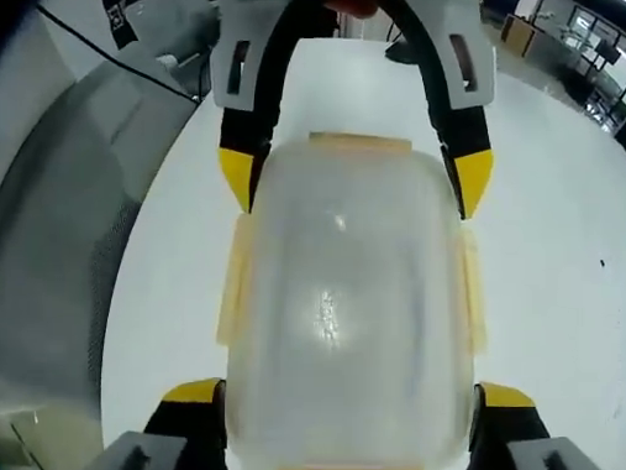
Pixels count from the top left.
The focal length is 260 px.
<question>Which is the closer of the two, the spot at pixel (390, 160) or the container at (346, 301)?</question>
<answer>The container at (346, 301).</answer>
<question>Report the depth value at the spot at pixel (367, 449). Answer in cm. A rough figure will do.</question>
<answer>About 13 cm.</answer>
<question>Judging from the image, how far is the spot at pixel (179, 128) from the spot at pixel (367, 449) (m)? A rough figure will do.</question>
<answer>About 0.43 m.</answer>
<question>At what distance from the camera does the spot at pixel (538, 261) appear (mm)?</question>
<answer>About 196 mm.</answer>
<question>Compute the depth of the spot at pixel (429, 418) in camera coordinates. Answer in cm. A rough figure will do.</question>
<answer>About 13 cm.</answer>
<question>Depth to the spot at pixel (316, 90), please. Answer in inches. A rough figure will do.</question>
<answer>About 13 in.</answer>
